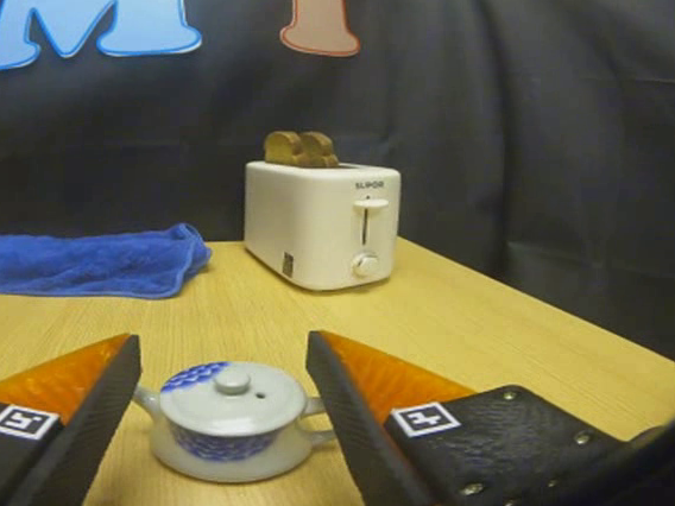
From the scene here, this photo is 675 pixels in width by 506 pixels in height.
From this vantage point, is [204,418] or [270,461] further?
[270,461]

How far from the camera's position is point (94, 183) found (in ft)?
1.495

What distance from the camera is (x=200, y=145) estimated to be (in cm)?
50.8

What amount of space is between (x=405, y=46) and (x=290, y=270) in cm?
50.5

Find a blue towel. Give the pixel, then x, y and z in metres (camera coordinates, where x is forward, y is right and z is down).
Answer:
(68, 261), at (0.337, -0.277, 0.014)

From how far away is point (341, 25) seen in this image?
55.4 centimetres

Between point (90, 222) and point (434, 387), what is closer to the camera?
point (434, 387)

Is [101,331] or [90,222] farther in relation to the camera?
[90,222]

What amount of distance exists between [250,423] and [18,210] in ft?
1.731

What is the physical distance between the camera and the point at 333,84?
57.8cm

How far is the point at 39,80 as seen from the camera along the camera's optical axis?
36.5cm

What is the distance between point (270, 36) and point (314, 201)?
34.0 cm

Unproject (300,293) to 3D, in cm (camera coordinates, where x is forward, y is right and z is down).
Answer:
(40.3, -3.7, 4.7)

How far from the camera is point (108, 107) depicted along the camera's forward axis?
42.6 centimetres

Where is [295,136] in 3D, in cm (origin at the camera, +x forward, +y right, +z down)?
(44.7, -4.4, -15.8)

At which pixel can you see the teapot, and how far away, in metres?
(232, 419), 0.130 metres

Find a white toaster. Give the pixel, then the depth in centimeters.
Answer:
(323, 222), 38.5 centimeters

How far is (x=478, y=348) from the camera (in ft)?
0.993

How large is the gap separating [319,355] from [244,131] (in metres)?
0.475

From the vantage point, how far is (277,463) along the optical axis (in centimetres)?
15.2
